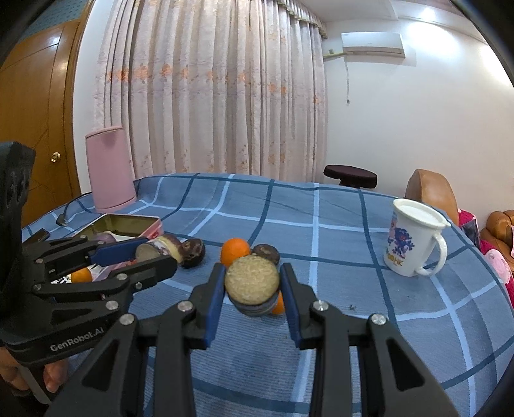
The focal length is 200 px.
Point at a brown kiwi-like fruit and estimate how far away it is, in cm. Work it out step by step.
Pixel: (268, 252)
Edges: (255, 246), (280, 259)
Size in pixels = √((280 − 255)² + (259 − 246)²) = 28 px
Actual size ≈ 3.7 cm
Distance from the camera = focal length × actual size / size in pixels = 200 × 3.7 / 28 = 26.4 cm
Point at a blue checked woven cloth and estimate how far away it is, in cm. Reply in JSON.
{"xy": [336, 267], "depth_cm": 25.7}
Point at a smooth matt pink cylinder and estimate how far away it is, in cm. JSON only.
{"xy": [108, 155], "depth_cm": 38.9}
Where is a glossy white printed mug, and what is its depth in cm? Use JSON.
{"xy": [416, 225], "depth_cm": 19.1}
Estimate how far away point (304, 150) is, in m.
2.100
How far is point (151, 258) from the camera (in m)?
0.138
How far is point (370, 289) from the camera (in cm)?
21.0
